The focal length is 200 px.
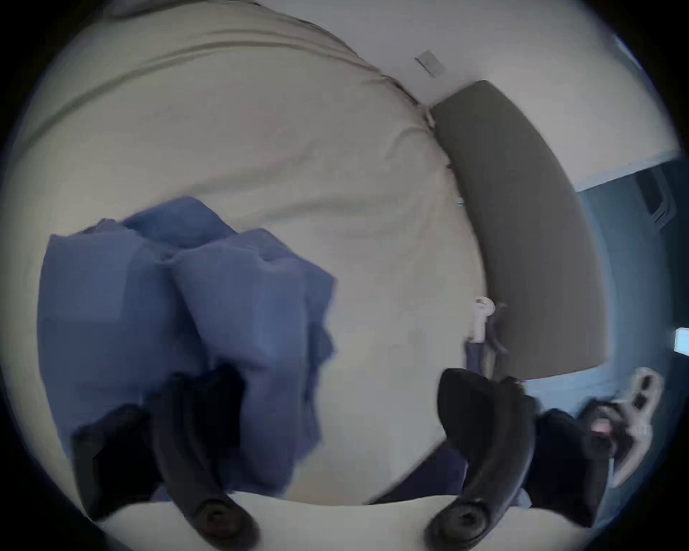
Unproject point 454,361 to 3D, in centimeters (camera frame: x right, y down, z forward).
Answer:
(22.7, 17.7, 36.1)

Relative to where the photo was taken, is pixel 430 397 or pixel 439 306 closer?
pixel 430 397

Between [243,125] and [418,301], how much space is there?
316mm

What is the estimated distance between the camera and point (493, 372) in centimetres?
56.1

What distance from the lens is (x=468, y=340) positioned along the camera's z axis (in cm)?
42.8

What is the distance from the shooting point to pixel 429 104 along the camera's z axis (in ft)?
2.932

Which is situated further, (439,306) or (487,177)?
(487,177)

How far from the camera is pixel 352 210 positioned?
0.755ft

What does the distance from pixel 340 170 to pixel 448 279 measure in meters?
0.311

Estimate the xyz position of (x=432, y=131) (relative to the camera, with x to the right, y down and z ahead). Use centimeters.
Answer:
(49.4, -81.5, 88.5)

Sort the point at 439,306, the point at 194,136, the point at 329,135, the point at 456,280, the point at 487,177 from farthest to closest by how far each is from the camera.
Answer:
the point at 487,177 > the point at 456,280 > the point at 439,306 > the point at 329,135 > the point at 194,136

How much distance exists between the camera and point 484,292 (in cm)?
60.7

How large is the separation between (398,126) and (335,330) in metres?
0.564

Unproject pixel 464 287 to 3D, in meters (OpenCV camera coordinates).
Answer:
(0.307, 0.028, 0.468)

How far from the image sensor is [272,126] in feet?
0.578

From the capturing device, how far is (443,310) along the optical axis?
13.84 inches

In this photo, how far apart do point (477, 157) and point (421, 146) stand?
1.397 feet

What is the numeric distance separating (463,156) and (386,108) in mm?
549

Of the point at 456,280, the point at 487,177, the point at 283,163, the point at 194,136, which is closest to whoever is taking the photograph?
the point at 194,136

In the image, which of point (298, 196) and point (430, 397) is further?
point (430, 397)

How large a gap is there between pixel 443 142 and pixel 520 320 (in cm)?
92.1

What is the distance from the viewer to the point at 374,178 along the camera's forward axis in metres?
0.280

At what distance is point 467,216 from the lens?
708mm
